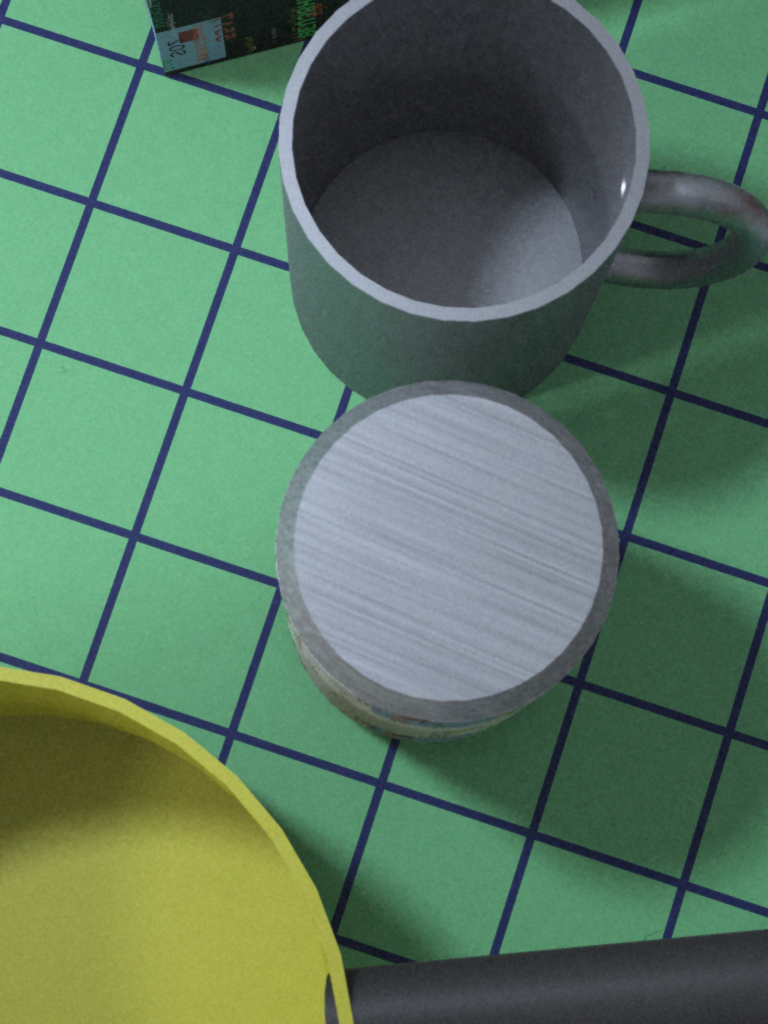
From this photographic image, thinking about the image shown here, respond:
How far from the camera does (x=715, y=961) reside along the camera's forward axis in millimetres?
438

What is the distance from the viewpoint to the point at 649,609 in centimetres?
55.7

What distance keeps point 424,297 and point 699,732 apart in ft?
0.449

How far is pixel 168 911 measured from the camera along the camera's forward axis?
21.22 inches

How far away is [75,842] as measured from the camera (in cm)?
54.1

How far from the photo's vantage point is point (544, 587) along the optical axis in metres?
0.447

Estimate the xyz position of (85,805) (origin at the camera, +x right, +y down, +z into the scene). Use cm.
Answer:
(-7.7, 7.6, 54.3)

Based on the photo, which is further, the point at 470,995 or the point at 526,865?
the point at 526,865

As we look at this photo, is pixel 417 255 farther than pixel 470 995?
Yes

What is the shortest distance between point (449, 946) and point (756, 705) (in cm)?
10.2

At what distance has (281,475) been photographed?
1.840ft

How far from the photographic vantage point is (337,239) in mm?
567

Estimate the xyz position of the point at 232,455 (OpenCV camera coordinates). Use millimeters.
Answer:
(-40, -15, 561)

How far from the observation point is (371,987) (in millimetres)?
450

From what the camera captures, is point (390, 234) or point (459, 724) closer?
point (459, 724)

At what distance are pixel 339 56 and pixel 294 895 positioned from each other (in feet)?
0.693

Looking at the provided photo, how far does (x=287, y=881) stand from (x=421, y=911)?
0.036m

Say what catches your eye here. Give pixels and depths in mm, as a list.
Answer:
- mug (476, 191): 570 mm
